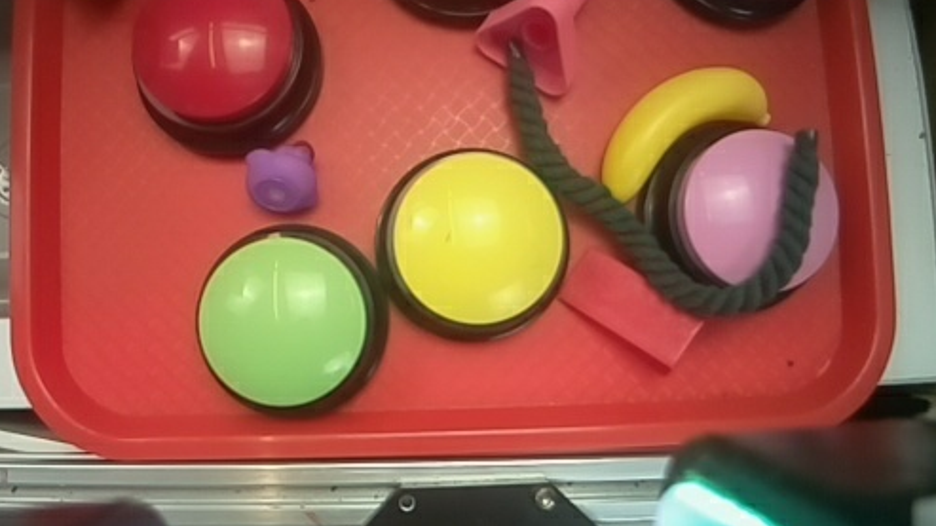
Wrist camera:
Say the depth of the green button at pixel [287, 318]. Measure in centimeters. Approx. 25.4 centimeters.
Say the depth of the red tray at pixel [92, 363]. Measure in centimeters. Approx. 28.8 centimeters.
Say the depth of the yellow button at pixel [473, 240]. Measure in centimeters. Approx. 25.7 centimeters.
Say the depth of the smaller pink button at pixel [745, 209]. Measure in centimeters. Approx. 26.0 centimeters.
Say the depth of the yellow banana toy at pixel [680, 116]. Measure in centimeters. Approx. 26.9 centimeters.
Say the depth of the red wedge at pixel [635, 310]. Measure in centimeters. Approx. 28.1 centimeters.
